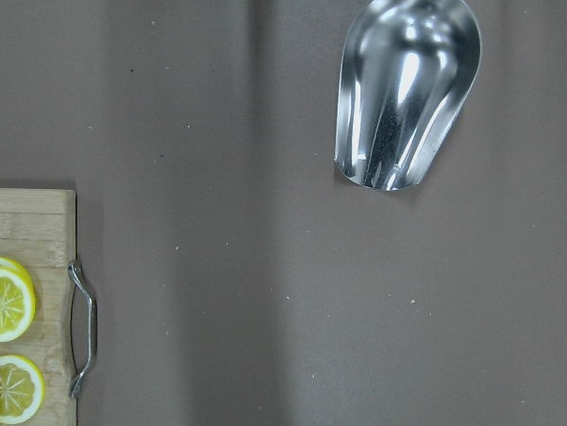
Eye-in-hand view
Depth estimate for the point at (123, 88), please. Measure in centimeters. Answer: Approximately 37.3 cm
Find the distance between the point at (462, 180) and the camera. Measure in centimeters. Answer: Approximately 34.9 cm
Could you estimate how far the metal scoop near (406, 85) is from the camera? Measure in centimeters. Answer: Approximately 32.6 cm
